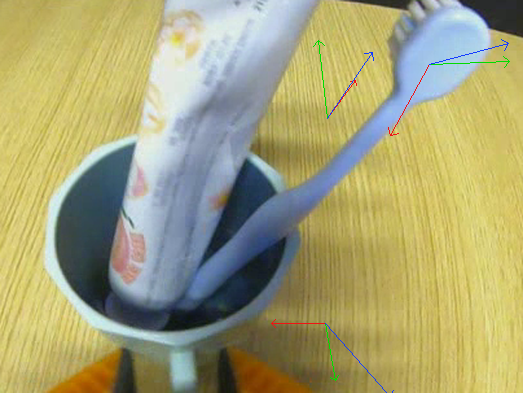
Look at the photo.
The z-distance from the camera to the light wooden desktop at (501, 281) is 24.8 centimetres.
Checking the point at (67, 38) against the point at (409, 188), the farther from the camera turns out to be the point at (67, 38).
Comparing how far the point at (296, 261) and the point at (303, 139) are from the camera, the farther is the point at (303, 139).
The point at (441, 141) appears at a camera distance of 31.2 centimetres.
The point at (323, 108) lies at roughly 31.7 centimetres from the camera.
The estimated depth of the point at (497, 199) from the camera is 28.7 centimetres.
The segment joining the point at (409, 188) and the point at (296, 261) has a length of 10.4 centimetres.
